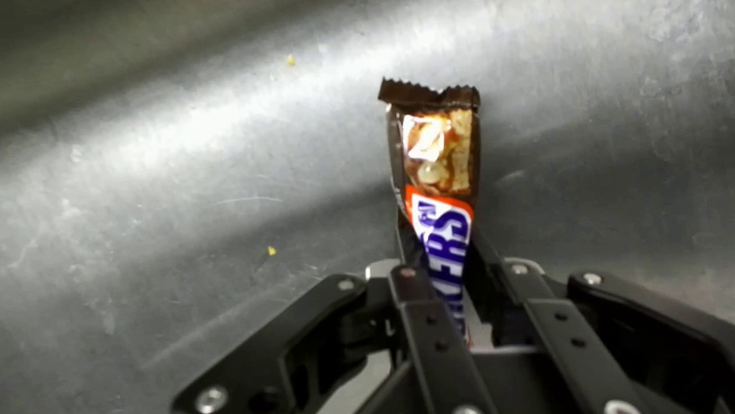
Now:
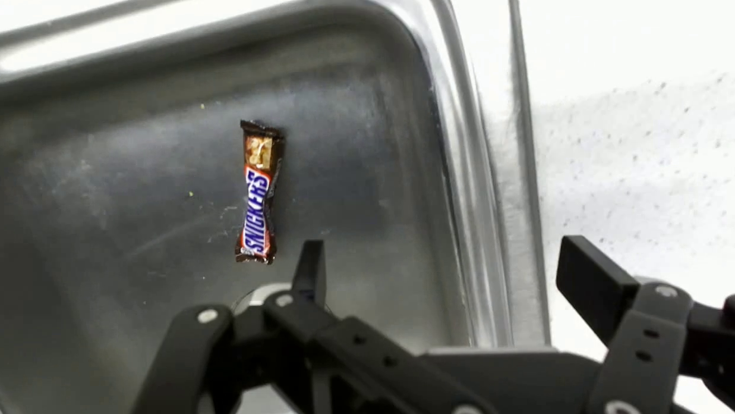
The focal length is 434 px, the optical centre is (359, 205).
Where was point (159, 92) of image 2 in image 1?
[201, 39]
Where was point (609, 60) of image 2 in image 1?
out of view
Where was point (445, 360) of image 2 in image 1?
on the gripper
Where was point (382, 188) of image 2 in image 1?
[704, 206]
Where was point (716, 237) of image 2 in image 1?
out of view
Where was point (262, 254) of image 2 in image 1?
hidden
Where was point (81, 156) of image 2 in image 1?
[61, 192]
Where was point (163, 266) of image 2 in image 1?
hidden
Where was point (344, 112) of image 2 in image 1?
[614, 32]
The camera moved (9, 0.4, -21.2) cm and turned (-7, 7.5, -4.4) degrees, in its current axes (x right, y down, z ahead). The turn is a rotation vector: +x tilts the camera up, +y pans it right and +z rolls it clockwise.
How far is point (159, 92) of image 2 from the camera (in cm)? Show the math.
Same point in image 1: (201, 39)
Lens distortion: small
Without the rotation = (201, 39) rotated by (7, -7.5, 4.4) degrees = (138, -53)
Shift in y = -53 - 92 = -145 px
Pixels from centre = -53 - 205 = -258 px
Depth = (focal length * move down - pixels from centre * move ahead) / shift = (434 * 0.4 - (-258) * (-21.2)) / (-145) = (173.6 - 5469.6) / (-145) = -5296 / (-145) = 36.5 cm
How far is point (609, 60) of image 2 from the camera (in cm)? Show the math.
Same point in image 1: out of view, so can't triangulate
Depth ≈ 23.8 cm
